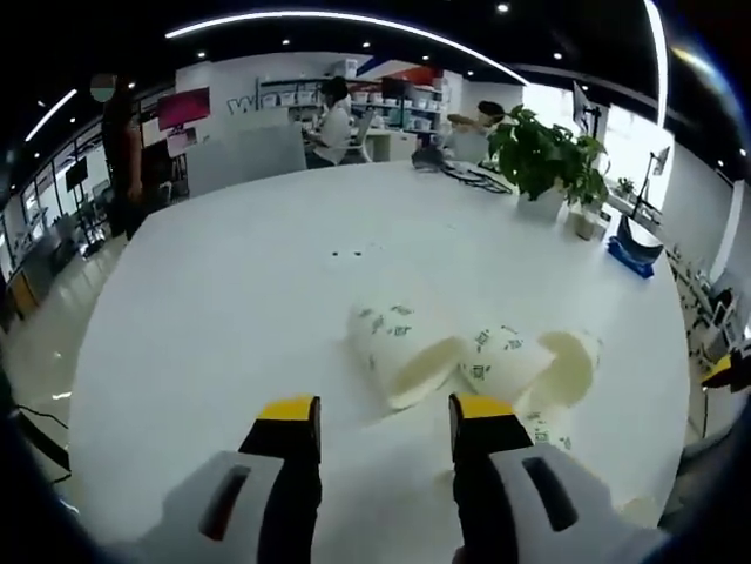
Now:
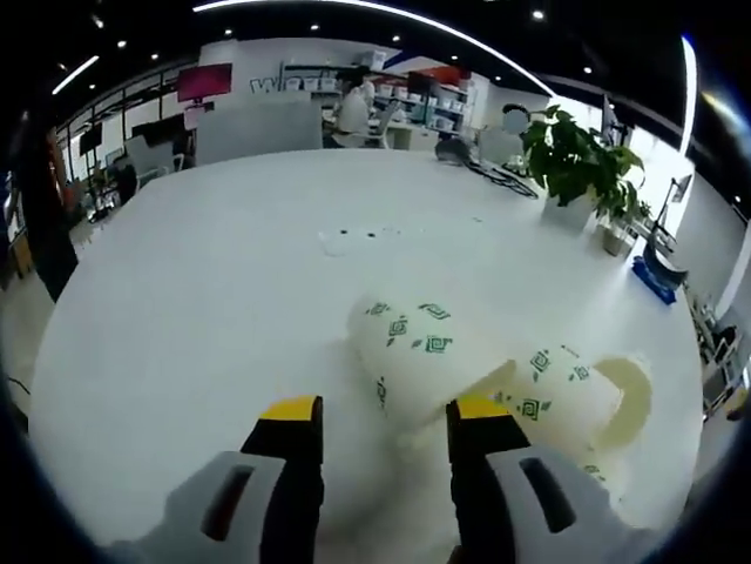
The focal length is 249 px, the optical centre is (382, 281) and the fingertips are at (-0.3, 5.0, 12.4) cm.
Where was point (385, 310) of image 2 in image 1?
[369, 313]
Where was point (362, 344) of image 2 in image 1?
[357, 341]
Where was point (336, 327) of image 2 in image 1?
[335, 329]
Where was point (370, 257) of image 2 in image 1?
[358, 271]
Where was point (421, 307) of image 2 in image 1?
[393, 308]
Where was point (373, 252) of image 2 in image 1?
[361, 266]
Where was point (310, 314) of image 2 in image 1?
[314, 321]
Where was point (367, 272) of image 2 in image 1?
[356, 283]
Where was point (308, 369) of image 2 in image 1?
[312, 368]
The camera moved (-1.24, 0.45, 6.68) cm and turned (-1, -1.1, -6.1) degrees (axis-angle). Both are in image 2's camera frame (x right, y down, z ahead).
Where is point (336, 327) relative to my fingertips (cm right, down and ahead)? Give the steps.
In image 1: (335, 329)
Lens distortion: small
Without the rotation = (335, 329) rotated by (1, 1.1, 6.1) degrees = (335, 319)
Shift in y = 319 - 327 = -8 px, too small to triangulate
Depth by eye ≈ 19.1 cm
Right of the camera = (x - centre x) * depth / focal length = (336 - 382) * 19.1 / 249 = -3.5 cm
Down from the camera = (y - centre y) * depth / focal length = (327 - 281) * 19.1 / 249 = 3.5 cm
From the fingertips = (right, down, depth) - fingertips = (-3.5, 3.5, 19.1) - (-0.3, 5.0, 12.4) = (-3.2, -1.5, 6.7) cm
Between the fingers? no
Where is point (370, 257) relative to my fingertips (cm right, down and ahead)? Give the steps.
In image 1: (358, 271)
Lens distortion: small
Without the rotation = (358, 271) rotated by (1, 1.1, 6.1) degrees = (364, 264)
Shift in y = 264 - 257 = 7 px, too small to triangulate
Depth by eye ≈ 26.9 cm
Right of the camera = (x - centre x) * depth / focal length = (370 - 382) * 26.9 / 249 = -1.3 cm
Down from the camera = (y - centre y) * depth / focal length = (257 - 281) * 26.9 / 249 = -2.6 cm
From the fingertips = (right, down, depth) - fingertips = (-1.3, -2.6, 26.9) - (-0.3, 5.0, 12.4) = (-1.0, -7.6, 14.5) cm
Between the fingers? no
